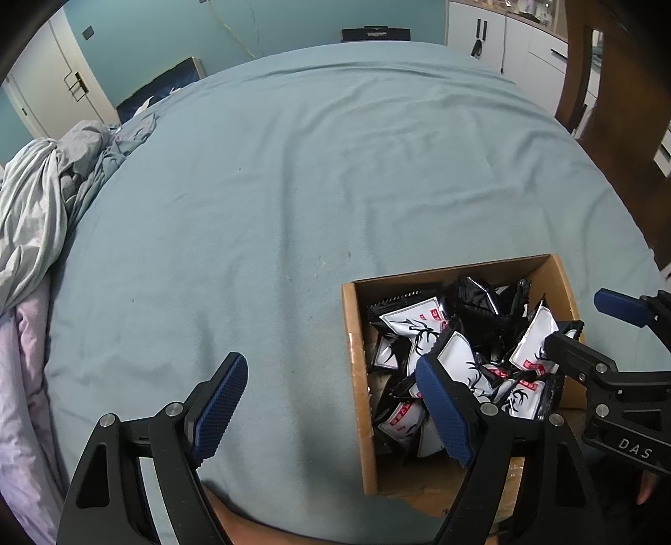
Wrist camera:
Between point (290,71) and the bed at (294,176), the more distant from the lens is point (290,71).
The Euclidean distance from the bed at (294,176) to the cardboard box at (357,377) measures 25.6 centimetres.
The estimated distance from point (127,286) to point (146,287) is 4.5 centimetres.
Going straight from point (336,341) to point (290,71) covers 65.3 centimetres.
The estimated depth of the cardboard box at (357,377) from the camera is 13.6 centimetres.
